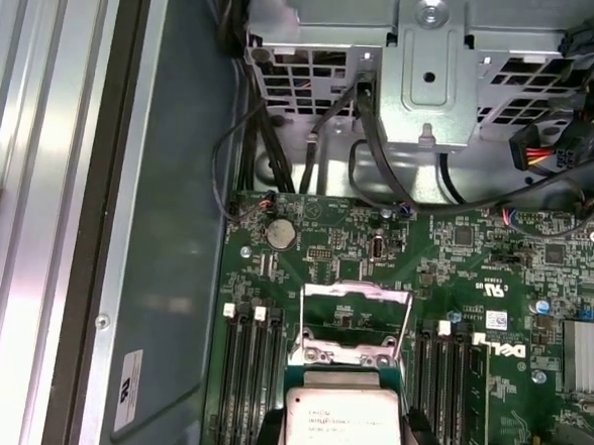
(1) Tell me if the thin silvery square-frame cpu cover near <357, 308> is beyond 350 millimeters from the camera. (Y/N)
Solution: N
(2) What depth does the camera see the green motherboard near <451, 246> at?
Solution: Maybe 27.1 centimeters.
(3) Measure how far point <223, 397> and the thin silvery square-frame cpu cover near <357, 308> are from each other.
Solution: It comes to 10.6 centimeters.
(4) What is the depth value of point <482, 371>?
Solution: It's roughly 25.4 centimeters from the lens.
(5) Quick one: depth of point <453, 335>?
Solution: Roughly 26.1 centimeters.
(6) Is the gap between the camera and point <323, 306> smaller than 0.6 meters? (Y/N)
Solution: Y
